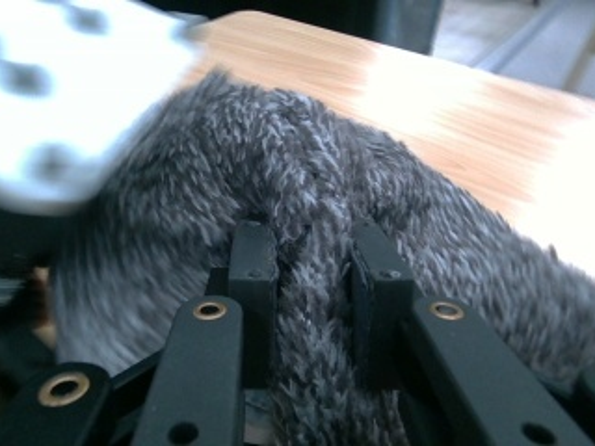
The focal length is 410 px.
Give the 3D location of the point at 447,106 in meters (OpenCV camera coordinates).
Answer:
(0.140, -0.109, 0.389)

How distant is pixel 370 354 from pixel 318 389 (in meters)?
0.013

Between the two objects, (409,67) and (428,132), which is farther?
(409,67)

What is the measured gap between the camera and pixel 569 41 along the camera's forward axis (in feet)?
5.965

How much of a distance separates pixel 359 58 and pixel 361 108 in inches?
4.58

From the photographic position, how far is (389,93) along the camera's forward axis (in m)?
0.405

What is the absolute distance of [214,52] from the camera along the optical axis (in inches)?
18.72

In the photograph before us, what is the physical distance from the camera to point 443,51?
2084 millimetres

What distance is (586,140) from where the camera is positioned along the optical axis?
13.85 inches

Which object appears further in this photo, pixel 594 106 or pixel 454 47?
pixel 454 47

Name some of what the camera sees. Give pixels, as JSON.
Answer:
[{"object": "cloth", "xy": [315, 186]}]

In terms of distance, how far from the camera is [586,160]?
1.087 feet

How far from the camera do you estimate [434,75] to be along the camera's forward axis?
43.6cm

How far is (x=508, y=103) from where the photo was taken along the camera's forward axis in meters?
0.397

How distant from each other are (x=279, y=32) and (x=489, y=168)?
1.097ft

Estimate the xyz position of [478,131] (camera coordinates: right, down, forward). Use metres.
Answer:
(0.156, -0.080, 0.360)

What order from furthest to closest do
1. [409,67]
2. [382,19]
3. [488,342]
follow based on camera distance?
[382,19] > [409,67] > [488,342]

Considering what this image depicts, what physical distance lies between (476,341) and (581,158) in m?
0.339
